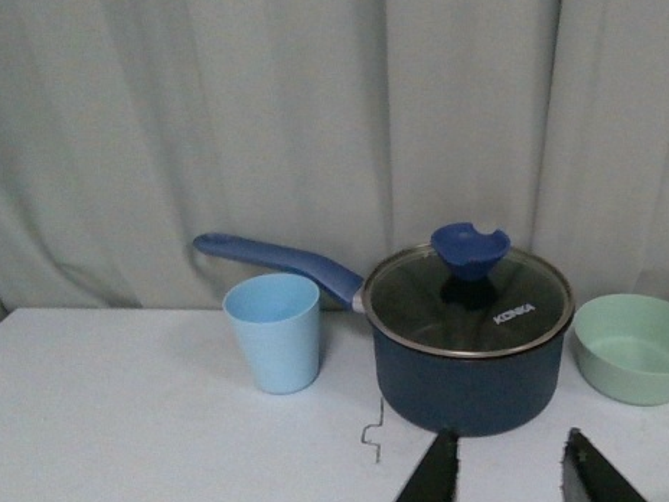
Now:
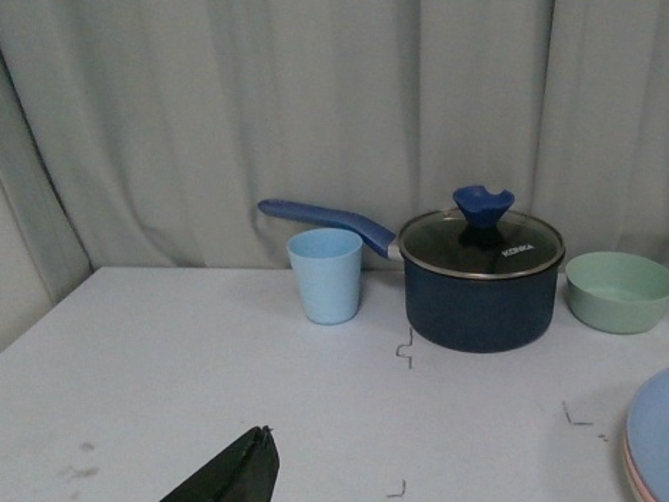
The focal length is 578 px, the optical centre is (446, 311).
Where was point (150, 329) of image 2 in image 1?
[59, 401]
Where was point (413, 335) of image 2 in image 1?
[384, 409]
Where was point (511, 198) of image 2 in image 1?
[505, 243]
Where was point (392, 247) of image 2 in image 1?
[358, 299]
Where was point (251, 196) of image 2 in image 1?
[185, 230]
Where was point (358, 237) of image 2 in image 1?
[315, 286]
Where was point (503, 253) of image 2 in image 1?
[495, 319]
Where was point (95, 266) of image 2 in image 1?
[9, 307]
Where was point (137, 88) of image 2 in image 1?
[25, 99]
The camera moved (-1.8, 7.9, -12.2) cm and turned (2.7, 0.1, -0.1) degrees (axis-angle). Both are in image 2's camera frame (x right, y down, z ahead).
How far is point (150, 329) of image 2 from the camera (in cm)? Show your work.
Same point in image 1: (59, 401)
Lens distortion: small
With the camera's turn undone = (59, 401) rotated by (-2.7, -0.1, 0.1) degrees = (54, 429)
Shift in y = 429 - 329 = 100 px
Pixels from centre = 429 - 311 = 118 px
Depth = (focal length * move down - pixels from centre * move ahead) / shift = (578 * 7.9 - 118 * (-12.2)) / 100 = (4566.2 - (-1439.6)) / 100 = 6005.8 / 100 = 60.1 cm
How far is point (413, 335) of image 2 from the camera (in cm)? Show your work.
Same point in image 1: (384, 409)
Lens distortion: small
With the camera's turn undone = (384, 409) rotated by (-2.7, -0.1, 0.1) degrees = (382, 437)
Shift in y = 437 - 335 = 102 px
Pixels from centre = 437 - 311 = 126 px
Depth = (focal length * move down - pixels from centre * move ahead) / shift = (578 * 7.9 - 126 * (-12.2)) / 102 = (4566.2 - (-1537.2)) / 102 = 6103.4 / 102 = 59.8 cm
